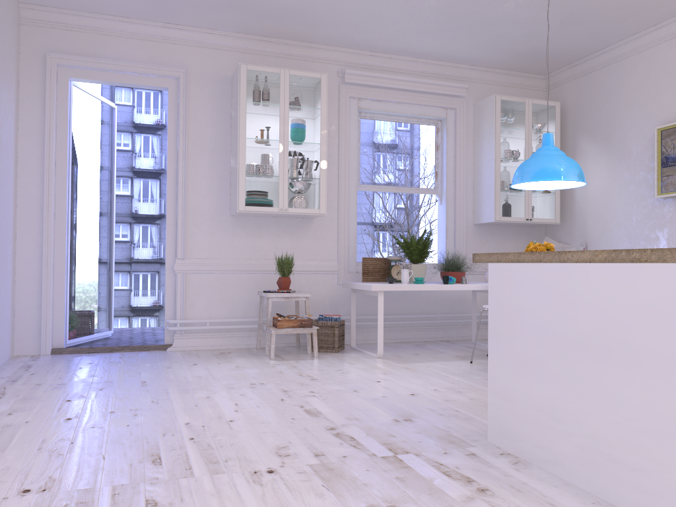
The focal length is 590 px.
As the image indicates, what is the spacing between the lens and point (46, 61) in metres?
4.94

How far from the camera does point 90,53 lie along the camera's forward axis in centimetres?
510

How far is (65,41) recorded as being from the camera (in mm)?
5034

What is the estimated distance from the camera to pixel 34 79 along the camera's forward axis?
4.95 metres

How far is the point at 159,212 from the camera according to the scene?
8.47 meters

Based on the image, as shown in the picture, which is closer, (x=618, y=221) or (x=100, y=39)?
(x=100, y=39)

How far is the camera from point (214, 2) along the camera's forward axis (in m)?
4.81

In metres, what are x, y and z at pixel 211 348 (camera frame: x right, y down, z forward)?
(-1.15, 0.86, 5.33)

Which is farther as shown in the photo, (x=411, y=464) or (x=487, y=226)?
(x=487, y=226)

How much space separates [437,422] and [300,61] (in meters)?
4.00

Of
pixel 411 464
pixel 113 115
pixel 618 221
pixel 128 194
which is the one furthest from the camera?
pixel 128 194

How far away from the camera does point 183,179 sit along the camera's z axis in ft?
17.4

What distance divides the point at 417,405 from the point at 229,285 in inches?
106

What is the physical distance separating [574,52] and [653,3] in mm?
1122

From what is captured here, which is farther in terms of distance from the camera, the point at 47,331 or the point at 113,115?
the point at 113,115

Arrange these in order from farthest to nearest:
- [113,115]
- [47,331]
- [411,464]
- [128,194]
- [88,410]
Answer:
1. [128,194]
2. [113,115]
3. [47,331]
4. [88,410]
5. [411,464]

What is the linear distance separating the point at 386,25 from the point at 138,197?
4707mm

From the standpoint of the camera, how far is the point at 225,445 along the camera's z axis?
2.52m

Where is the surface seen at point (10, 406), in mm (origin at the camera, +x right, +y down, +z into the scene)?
(-1776, 828, 3172)

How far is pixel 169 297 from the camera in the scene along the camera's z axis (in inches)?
210

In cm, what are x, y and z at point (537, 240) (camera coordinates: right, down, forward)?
(225, -15, 661)

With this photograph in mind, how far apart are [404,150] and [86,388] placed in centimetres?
396

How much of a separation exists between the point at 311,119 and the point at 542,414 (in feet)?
12.2
